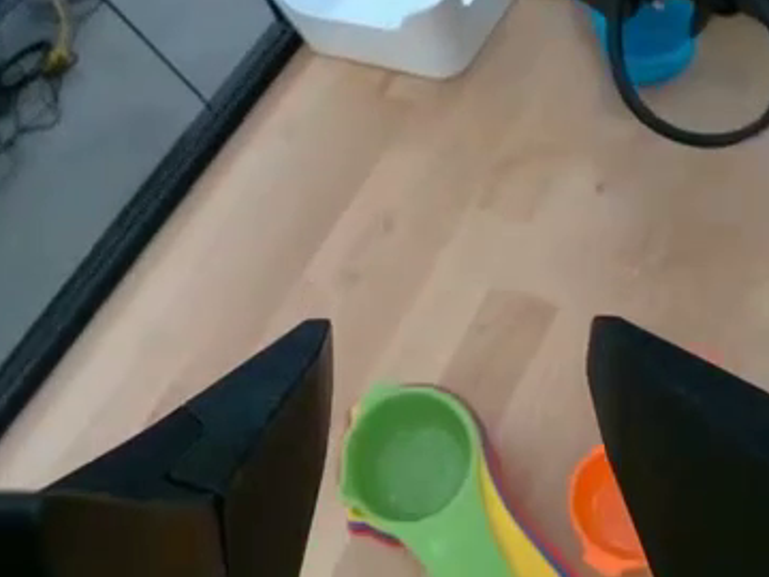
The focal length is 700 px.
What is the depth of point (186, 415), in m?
0.073
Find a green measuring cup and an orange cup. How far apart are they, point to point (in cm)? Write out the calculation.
Green measuring cup: pixel (411, 447), depth ~ 37.5 cm
Orange cup: pixel (601, 518), depth ~ 35.7 cm
Difference in the image plane ~ 10.3 cm
Depth difference = 37.5 - 35.7 = 1.8 cm
Distance = sqrt(difference in the image plane**2 + depth difference**2) = sqrt(10.3**2 + 1.8**2) = 10.5 cm
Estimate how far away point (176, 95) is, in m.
2.175
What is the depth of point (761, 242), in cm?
41.8
